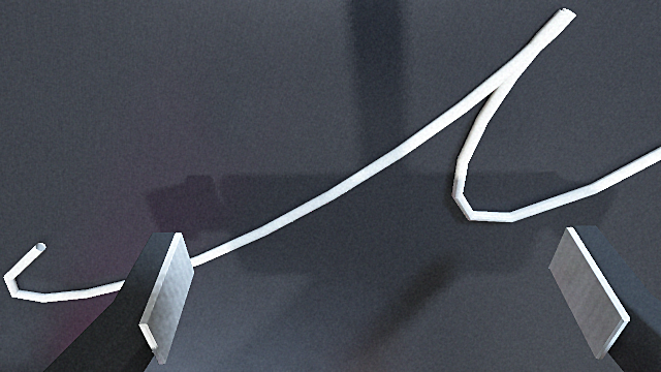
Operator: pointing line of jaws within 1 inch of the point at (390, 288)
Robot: No
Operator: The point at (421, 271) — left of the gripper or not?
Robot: No
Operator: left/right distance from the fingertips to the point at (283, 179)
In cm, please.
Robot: That's 2.9 centimetres to the left.
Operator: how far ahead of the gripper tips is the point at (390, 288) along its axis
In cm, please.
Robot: That'd be 3.4 centimetres.
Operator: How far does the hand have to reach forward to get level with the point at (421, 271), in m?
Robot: 0.033 metres in the pointing direction.
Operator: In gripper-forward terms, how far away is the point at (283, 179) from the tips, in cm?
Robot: Looks like 3.3 centimetres.
